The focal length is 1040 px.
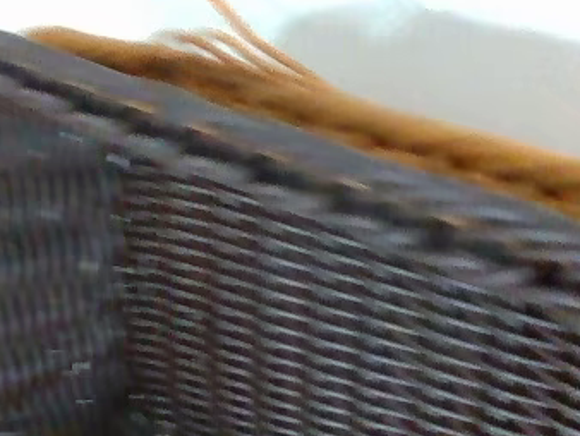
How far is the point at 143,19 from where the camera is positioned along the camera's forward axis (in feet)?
1.515

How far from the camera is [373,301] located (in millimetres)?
390

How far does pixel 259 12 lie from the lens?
0.421 meters

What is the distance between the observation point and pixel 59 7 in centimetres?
49.7

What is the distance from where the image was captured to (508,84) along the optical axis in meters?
0.361

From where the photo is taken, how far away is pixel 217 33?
1.416 feet

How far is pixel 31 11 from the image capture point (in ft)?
1.673

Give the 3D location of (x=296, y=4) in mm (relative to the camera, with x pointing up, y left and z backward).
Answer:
(82, -2, -410)

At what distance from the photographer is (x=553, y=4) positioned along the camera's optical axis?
347 mm

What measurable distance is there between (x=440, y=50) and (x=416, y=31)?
1.2cm

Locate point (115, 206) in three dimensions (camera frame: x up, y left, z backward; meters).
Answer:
(0.005, 0.078, -0.464)
